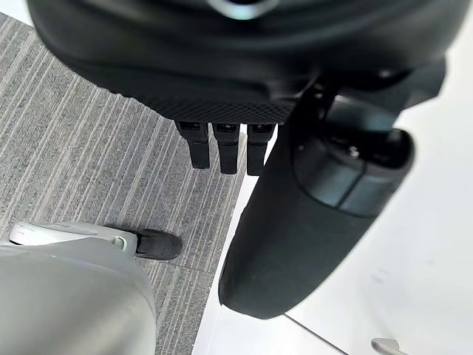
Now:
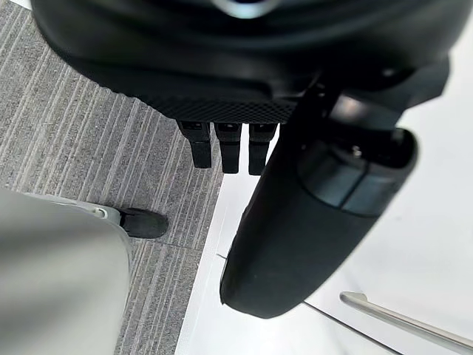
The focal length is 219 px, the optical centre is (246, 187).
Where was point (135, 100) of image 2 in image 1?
[156, 125]
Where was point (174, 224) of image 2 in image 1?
[187, 246]
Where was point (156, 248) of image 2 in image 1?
[169, 270]
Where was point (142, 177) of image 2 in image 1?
[159, 198]
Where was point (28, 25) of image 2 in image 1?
hidden
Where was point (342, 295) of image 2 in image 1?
[374, 343]
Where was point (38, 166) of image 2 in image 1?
[61, 187]
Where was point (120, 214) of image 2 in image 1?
[137, 236]
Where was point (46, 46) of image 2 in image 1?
[75, 74]
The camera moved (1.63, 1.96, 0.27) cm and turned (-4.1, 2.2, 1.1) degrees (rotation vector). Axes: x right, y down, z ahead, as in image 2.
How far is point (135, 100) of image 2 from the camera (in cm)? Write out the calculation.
Same point in image 1: (156, 125)
Lens distortion: small
Without the rotation = (156, 125) rotated by (4.1, -2.2, -1.1) degrees = (142, 108)
Parallax in y = 108 − 100 = 8 px, too small to triangulate
Estimated depth ≈ 56.4 cm
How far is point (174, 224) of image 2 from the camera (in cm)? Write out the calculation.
Same point in image 1: (187, 246)
Lens distortion: small
Without the rotation = (187, 246) rotated by (4.1, -2.2, -1.1) degrees = (180, 231)
Parallax in y = 231 − 224 = 7 px, too small to triangulate
Estimated depth ≈ 59.4 cm
